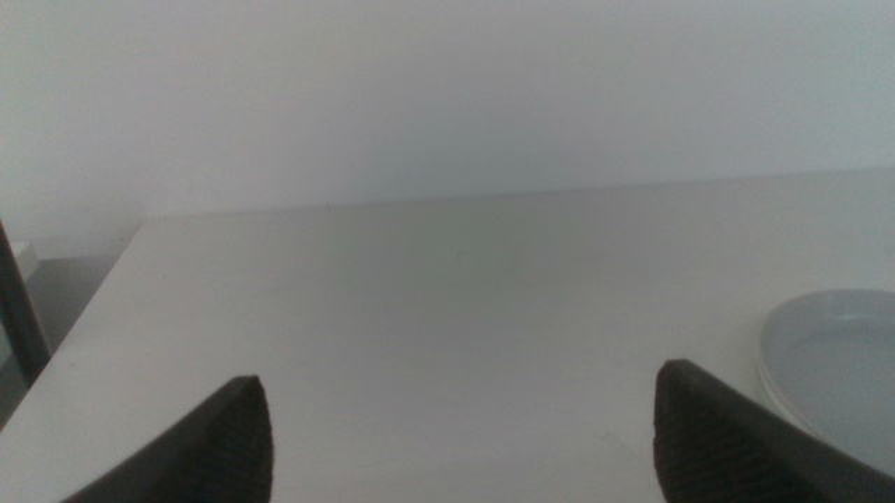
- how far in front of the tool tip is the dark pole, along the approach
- 274 mm
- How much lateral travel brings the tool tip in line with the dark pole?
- 283 mm to the left
